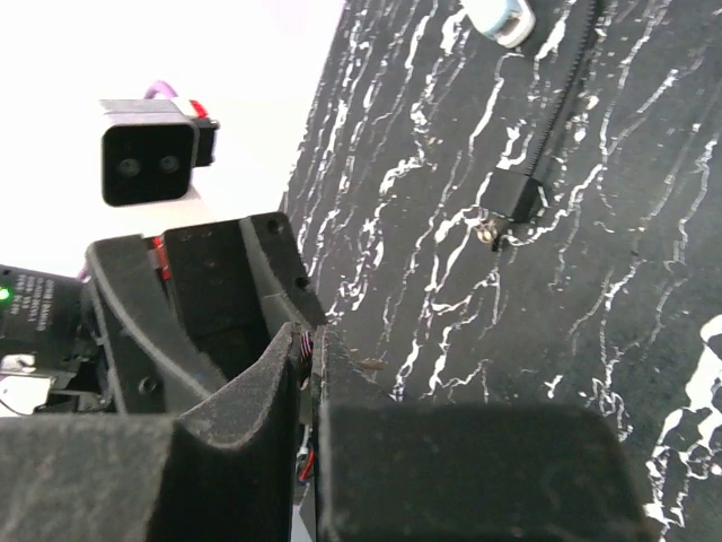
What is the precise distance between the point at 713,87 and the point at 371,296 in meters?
0.31

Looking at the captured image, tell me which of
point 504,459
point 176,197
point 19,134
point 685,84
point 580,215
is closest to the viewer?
point 504,459

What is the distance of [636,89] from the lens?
30.4 centimetres

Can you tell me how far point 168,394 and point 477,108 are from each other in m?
0.34

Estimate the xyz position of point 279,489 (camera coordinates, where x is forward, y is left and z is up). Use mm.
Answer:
(75, 13, -34)

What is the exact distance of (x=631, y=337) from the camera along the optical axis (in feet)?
0.92

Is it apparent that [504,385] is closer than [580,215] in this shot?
No

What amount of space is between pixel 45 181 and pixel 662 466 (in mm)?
690

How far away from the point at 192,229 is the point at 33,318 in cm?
9.8

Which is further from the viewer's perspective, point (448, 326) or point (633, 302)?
point (448, 326)

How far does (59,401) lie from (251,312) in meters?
0.19

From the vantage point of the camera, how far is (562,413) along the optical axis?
0.03 m

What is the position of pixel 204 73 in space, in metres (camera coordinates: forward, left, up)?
(0.646, 0.211, 0.264)

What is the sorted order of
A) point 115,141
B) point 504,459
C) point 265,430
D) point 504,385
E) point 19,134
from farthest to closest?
point 19,134
point 504,385
point 115,141
point 265,430
point 504,459

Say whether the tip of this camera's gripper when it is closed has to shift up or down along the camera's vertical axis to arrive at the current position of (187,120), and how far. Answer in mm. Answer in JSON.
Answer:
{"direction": "up", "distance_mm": 86}

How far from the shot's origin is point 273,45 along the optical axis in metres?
0.67

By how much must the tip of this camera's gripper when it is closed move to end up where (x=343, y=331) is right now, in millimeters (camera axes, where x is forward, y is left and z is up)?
(372, 3, -45)

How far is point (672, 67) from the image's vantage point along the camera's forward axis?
28.9 cm

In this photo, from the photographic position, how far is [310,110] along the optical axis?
2.256ft

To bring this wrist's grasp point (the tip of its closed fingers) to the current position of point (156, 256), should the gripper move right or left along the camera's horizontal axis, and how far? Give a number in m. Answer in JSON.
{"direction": "left", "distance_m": 0.072}

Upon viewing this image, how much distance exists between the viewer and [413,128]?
48.3 centimetres

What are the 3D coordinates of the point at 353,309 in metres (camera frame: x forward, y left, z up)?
(0.514, 0.009, -0.041)

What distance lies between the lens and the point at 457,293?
39.6 centimetres

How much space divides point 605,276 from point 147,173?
0.853ft

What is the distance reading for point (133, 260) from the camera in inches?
7.50

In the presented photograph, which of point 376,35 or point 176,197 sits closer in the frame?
point 176,197

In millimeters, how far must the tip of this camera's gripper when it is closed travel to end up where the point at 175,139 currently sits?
122
